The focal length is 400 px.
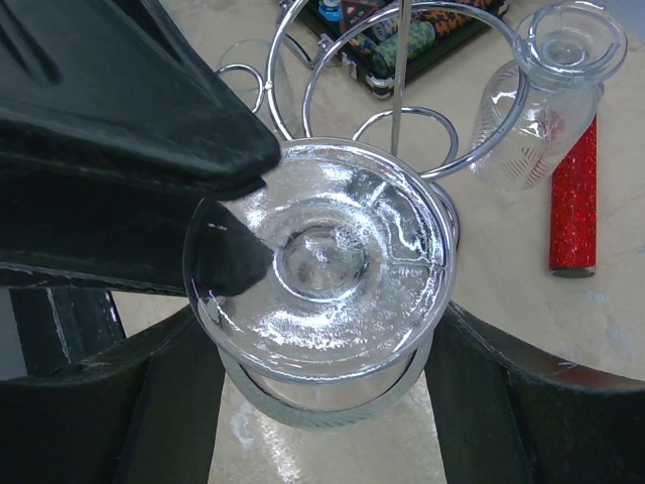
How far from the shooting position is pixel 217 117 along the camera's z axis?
7.2 centimetres

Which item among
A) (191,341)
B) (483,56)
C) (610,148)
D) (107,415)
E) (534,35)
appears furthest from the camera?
(483,56)

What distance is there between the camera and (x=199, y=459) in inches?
4.22

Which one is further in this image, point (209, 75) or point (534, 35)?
point (534, 35)

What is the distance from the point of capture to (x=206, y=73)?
0.079 meters

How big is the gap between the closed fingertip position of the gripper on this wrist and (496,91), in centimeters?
18.5

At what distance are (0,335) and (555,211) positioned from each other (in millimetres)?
630

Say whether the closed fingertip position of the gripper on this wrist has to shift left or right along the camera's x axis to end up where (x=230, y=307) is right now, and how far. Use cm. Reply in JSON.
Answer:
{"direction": "left", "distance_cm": 2.0}

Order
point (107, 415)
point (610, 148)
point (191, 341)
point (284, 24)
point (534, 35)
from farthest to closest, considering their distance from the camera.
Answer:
point (610, 148)
point (284, 24)
point (534, 35)
point (191, 341)
point (107, 415)

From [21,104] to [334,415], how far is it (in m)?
0.099

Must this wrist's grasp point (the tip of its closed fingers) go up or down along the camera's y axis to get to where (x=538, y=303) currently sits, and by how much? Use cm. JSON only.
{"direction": "down", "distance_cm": 3.7}

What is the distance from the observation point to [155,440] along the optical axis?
0.081 m

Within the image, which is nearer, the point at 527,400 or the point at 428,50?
the point at 527,400

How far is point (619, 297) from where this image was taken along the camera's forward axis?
1.262 feet

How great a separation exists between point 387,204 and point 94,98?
0.202ft

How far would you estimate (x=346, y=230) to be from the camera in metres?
0.093

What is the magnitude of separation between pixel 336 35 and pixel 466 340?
19.13 inches

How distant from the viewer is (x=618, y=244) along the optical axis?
401mm

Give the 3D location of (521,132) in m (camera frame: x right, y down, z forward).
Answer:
(0.119, -0.072, 0.245)

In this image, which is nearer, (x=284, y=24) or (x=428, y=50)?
(x=284, y=24)

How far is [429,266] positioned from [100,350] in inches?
18.10

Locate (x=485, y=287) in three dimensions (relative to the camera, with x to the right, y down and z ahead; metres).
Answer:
(0.159, 0.041, 0.406)

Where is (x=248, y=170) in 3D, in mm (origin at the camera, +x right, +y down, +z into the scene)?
(-14, -13, 68)

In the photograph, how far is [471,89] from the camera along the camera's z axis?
0.482 m

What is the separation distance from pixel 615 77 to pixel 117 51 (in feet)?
1.849

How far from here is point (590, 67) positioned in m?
0.205

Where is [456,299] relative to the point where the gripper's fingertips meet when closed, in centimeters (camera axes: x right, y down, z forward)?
(13.0, 3.5, 25.7)
